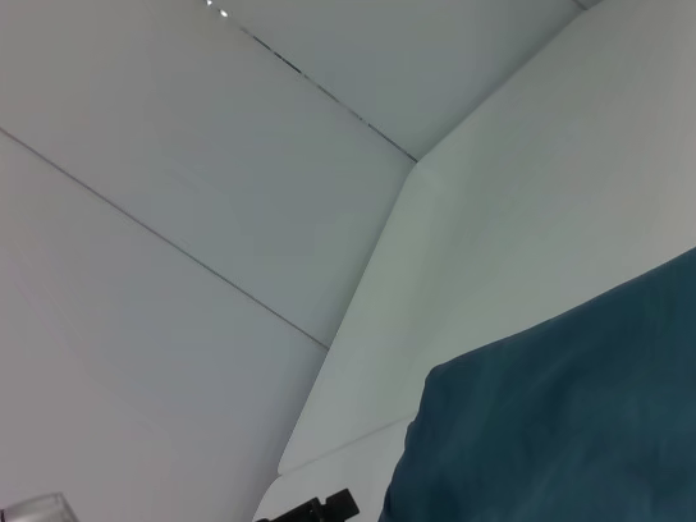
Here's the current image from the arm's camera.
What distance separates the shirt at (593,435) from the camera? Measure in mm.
About 453 mm.

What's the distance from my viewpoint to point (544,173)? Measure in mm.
About 774 mm.

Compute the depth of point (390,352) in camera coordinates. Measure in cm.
About 85.0 cm.

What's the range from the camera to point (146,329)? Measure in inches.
About 38.6 in.

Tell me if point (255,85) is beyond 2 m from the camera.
Nope.

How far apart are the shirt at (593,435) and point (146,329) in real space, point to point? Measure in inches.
About 26.0 in.

